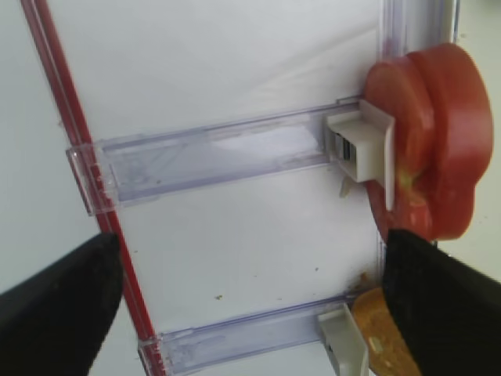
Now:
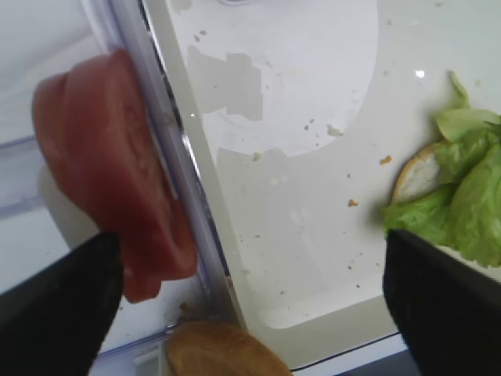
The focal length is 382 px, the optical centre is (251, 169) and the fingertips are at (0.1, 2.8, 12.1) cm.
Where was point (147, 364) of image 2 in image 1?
[331, 321]
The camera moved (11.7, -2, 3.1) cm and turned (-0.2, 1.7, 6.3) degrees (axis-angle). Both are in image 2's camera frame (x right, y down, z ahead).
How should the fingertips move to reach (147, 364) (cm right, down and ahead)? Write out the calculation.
Match in image 1: (331, 321)
Lens distortion: small
Without the rotation = (331, 321) rotated by (0.2, -1.7, -6.3) degrees = (335, 310)
Parallax in x = 335 - 147 = 188 px
Pixels from centre = 335 - 251 = 84 px
Depth = (focal length * move right - pixels from centre * move ahead) / parallax = (382 * 11.7 - 84 * 3.1) / 188 = (4469.4 - 260.4) / 188 = 4209 / 188 = 22.4 cm
Right of the camera ~ -6.0 cm
Down from the camera ~ 11.3 cm
From the fingertips = (right, down, depth) - fingertips = (-6.0, 11.3, 22.4) - (0.1, 2.8, 12.1) = (-6.1, 8.5, 10.3) cm
Between the fingers? no
